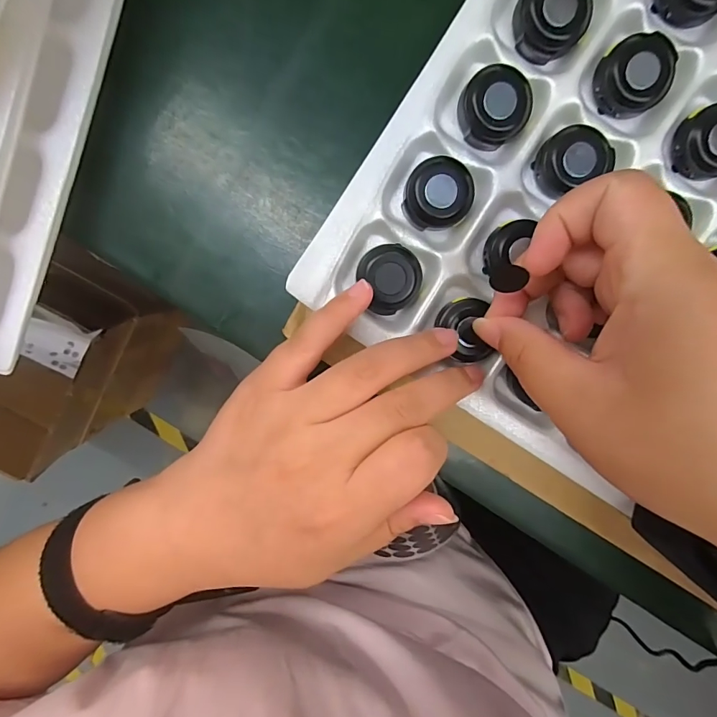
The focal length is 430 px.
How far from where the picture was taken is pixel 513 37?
18.3 centimetres

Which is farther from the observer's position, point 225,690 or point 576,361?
point 225,690

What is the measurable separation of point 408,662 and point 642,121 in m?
0.278

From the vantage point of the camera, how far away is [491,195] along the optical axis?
187 millimetres

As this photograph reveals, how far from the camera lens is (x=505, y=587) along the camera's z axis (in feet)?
1.122

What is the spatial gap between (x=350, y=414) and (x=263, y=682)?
0.124 metres

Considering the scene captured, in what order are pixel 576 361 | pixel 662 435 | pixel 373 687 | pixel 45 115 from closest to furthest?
pixel 662 435 < pixel 576 361 < pixel 45 115 < pixel 373 687

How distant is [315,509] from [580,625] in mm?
377

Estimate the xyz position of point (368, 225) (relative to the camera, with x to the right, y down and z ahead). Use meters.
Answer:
(0.004, -0.059, 0.188)

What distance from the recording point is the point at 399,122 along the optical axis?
0.180 metres

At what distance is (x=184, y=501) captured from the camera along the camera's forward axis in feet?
0.588

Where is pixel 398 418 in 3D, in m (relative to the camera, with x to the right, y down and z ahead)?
(0.015, 0.023, 0.162)

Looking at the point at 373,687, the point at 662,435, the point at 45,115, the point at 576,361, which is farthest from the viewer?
the point at 373,687

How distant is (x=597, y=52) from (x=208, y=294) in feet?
0.665

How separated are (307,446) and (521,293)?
4.20 inches

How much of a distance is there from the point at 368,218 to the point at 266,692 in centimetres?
20.5

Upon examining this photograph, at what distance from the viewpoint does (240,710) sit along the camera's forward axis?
0.170m

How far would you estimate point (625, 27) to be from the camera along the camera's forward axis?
0.180 m

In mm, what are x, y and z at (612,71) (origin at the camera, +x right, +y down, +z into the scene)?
(106, -120, 177)

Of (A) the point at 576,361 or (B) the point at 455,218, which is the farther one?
(B) the point at 455,218

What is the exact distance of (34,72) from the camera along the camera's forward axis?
15.9 cm

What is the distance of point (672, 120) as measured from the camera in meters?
0.182
